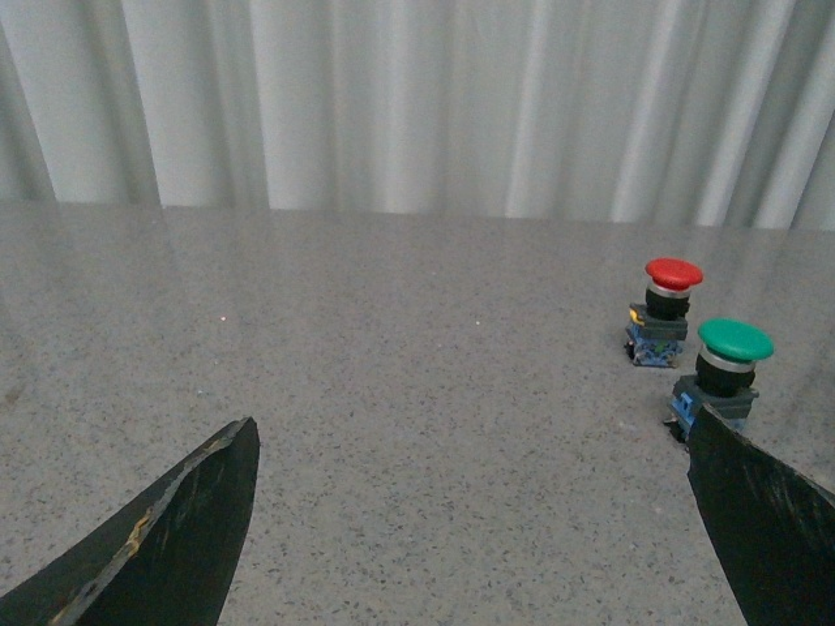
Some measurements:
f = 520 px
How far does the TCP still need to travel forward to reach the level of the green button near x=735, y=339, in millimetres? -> Looks like 161 mm.
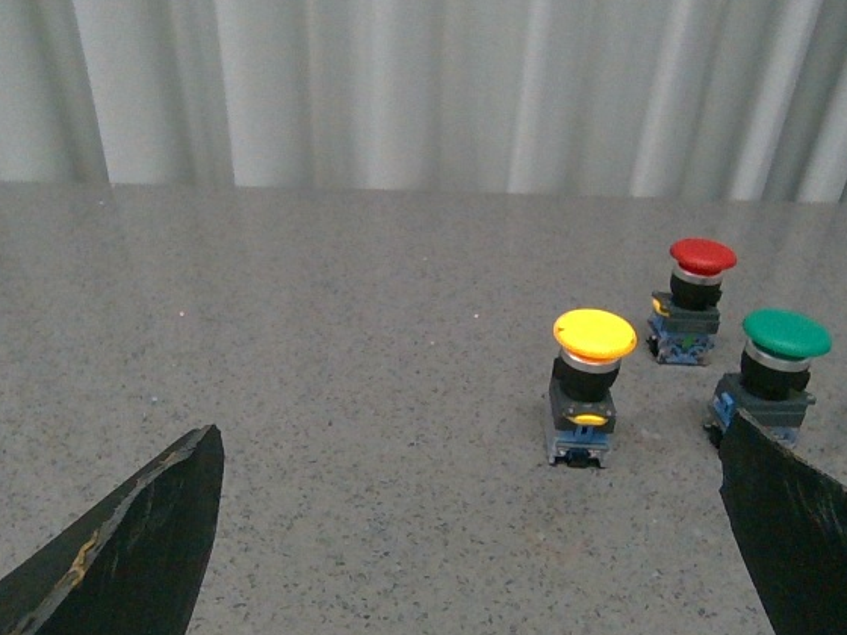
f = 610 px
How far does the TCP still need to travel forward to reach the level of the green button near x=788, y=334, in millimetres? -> Looks like 159 mm.
